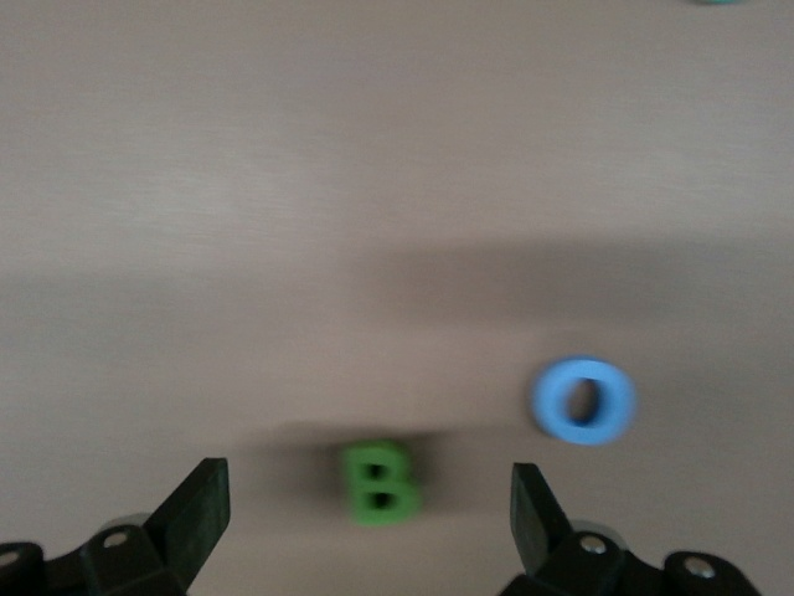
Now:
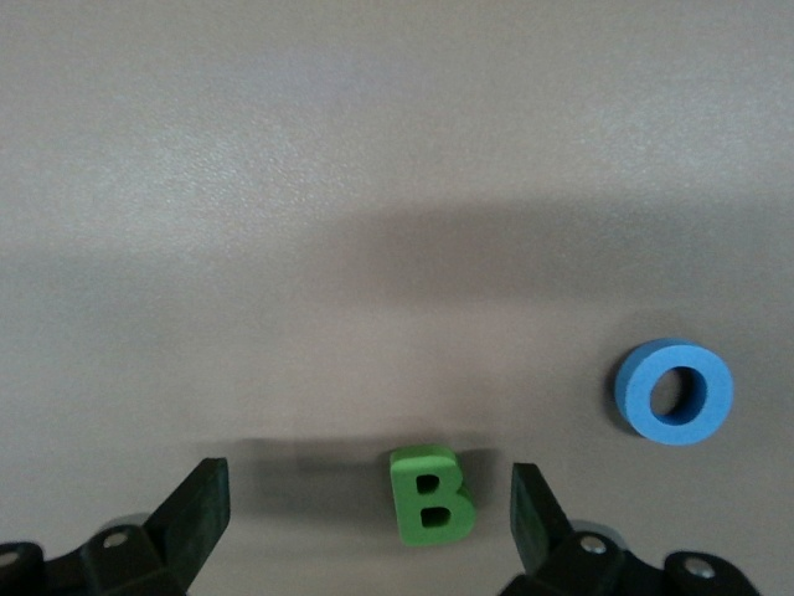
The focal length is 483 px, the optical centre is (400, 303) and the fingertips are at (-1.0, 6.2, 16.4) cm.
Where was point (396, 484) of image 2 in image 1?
[350, 473]
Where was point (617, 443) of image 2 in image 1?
[532, 441]
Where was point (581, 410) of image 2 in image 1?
[506, 413]
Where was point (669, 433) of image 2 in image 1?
[579, 434]
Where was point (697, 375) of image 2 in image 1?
[602, 386]
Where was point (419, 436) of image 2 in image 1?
[372, 432]
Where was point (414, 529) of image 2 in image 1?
[365, 511]
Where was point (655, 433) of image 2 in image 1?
[567, 434]
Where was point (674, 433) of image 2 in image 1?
[583, 434]
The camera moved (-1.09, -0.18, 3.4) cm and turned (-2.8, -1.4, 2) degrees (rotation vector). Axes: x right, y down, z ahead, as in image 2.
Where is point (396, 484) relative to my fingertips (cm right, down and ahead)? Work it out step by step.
In image 1: (350, 473)
Lens distortion: small
Without the rotation = (350, 473) rotated by (2.8, 1.4, -2) degrees = (368, 448)
Shift in y = 448 - 484 = -36 px
Pixels from centre = 448 - 303 = 145 px
Depth = (focal length × move down - pixels from centre × move ahead) / shift = (483 × (-0.18) - 145 × 3.4) / (-36) = (-86.94 - 493) / (-36) = -579.94 / (-36) = 16.1 cm
Right of the camera = (x - centre x) × depth / focal length = (396 - 400) × 16.1 / 483 = -0.1 cm
Down from the camera = (y - centre y) × depth / focal length = (484 - 303) × 16.1 / 483 = 6.0 cm
From the fingertips = (right, down, depth) - fingertips = (-0.1, 6.0, 16.1) - (-1.0, 6.2, 16.4) = (0.9, -0.2, -0.3) cm
Between the fingers? yes
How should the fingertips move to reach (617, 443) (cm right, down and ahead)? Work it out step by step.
In image 1: (532, 441)
Lens distortion: small
Without the rotation = (532, 441) rotated by (2.8, 1.4, -2) degrees = (547, 412)
Shift in x = 547 - 617 = -70 px
Pixels from centre = 547 - 400 = 147 px
Depth = (focal length × move right - pixels from centre × move ahead) / shift = (483 × (-1.09) - 147 × 3.4) / (-70) = (-526.47 - 499.8) / (-70) = -1026.27 / (-70) = 14.7 cm
Right of the camera = (x - centre x) × depth / focal length = (617 - 400) × 14.7 / 483 = 6.6 cm
Down from the camera = (y - centre y) × depth / focal length = (443 - 303) × 14.7 / 483 = 4.3 cm
From the fingertips = (right, down, depth) - fingertips = (6.6, 4.3, 14.7) - (-1.0, 6.2, 16.4) = (7.6, -1.9, -1.7) cm
Between the fingers? no
